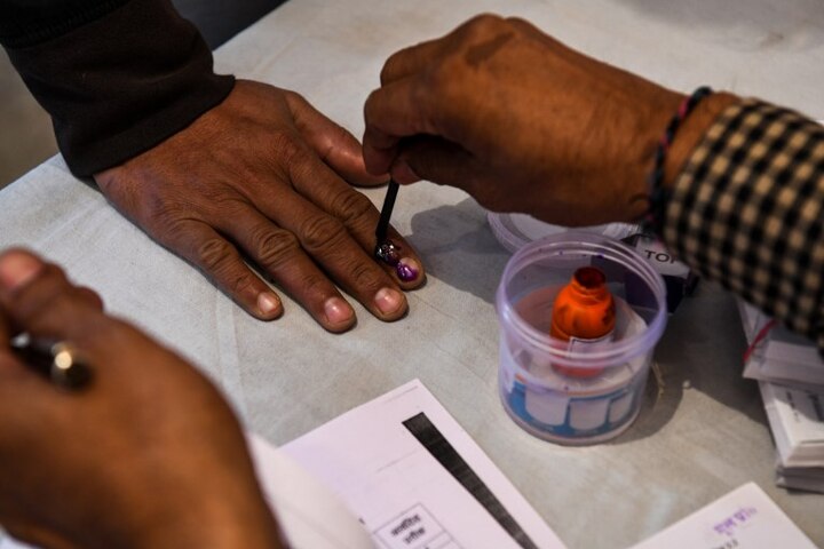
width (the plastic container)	7 centimeters
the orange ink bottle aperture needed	3 centimeters
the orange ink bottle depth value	57 centimeters
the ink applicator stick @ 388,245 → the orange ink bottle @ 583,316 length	13 centimeters
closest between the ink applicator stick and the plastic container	the plastic container
